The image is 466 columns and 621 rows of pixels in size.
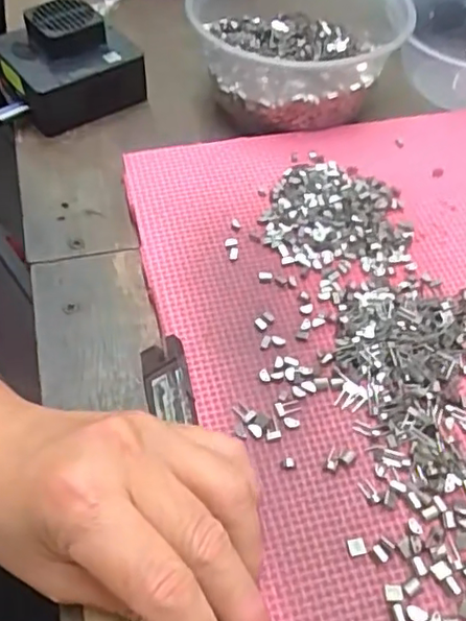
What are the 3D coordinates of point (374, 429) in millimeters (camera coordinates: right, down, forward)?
(62, 52, 275)

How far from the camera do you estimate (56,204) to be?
1.238 ft

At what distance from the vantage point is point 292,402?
28.1 cm

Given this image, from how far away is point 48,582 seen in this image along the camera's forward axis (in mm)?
211

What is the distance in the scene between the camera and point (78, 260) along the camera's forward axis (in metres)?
0.349

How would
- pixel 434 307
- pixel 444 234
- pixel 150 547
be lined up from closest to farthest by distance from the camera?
pixel 150 547 → pixel 434 307 → pixel 444 234

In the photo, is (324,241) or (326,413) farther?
(324,241)

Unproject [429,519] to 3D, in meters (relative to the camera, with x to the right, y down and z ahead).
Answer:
(0.079, 0.084, 0.251)

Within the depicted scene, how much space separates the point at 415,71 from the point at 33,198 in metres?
0.283

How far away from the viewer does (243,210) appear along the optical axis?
1.165 feet

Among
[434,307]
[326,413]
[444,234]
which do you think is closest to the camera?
[326,413]

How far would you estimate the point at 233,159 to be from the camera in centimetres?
38.5

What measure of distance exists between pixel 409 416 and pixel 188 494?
0.117 m

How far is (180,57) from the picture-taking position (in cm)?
45.8

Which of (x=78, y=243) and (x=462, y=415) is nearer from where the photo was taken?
(x=462, y=415)

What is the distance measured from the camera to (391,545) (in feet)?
0.799

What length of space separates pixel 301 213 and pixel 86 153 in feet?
0.491

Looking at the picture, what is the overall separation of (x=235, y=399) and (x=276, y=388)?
0.063 ft

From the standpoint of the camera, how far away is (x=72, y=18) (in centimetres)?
41.5

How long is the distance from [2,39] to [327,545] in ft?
1.214

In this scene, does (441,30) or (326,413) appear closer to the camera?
(326,413)

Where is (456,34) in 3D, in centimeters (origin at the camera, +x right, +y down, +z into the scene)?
(16.3, -20.1, 48.0)

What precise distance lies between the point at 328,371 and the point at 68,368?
0.128m
